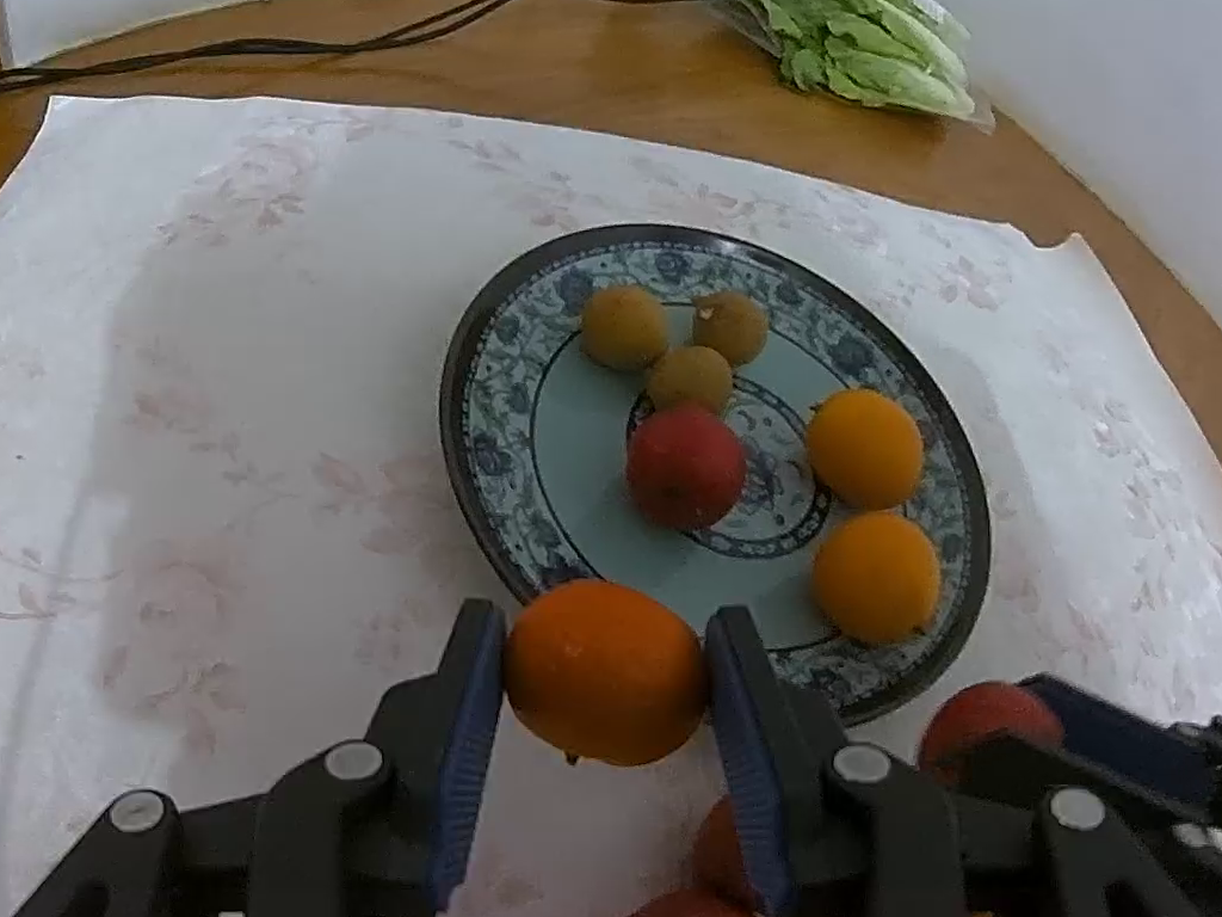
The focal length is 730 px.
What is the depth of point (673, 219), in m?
0.291
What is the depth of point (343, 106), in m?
0.284
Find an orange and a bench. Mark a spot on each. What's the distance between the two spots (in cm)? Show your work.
Orange: pixel (606, 671), depth: about 10.3 cm
Bench: pixel (34, 456), depth: about 15.7 cm
Difference across the image: about 15.8 cm
Depth difference = 15.7 - 10.3 = 5.4 cm
Total distance = sqrt(difference across the image^2 + depth difference^2) = sqrt(15.8^2 + 5.4^2) = 16.7 cm
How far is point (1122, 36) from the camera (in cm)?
46.1
